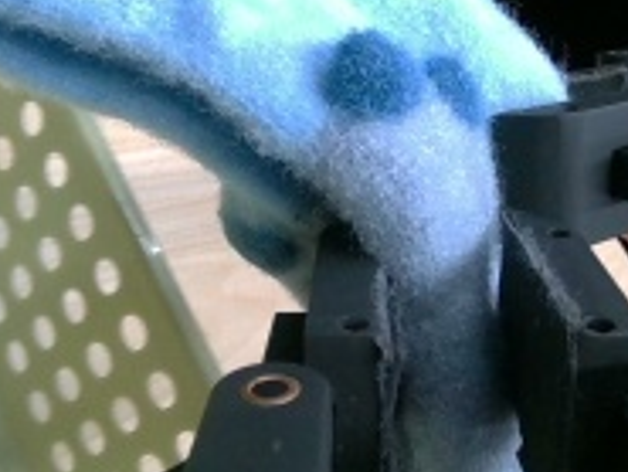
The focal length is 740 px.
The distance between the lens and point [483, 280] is 8.5 centimeters.
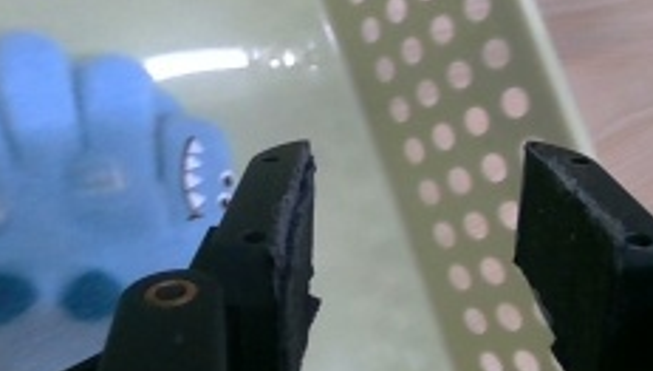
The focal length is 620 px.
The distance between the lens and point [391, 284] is 21.9 centimeters.
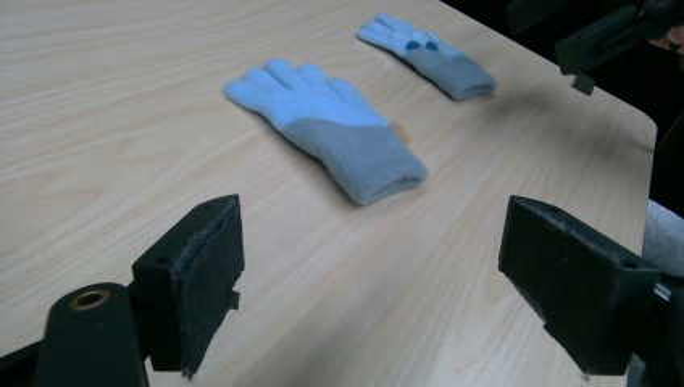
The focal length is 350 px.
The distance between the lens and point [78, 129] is 17.7 centimeters.
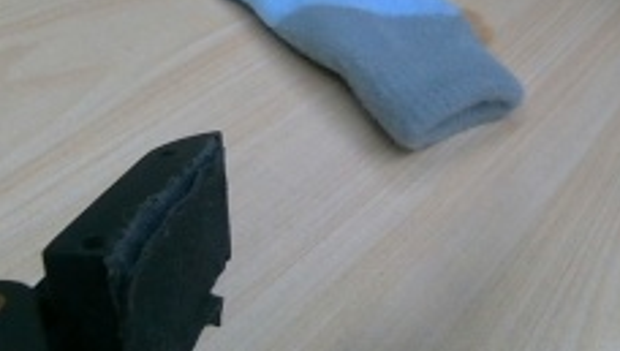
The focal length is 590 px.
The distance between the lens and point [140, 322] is 7.1 centimeters.
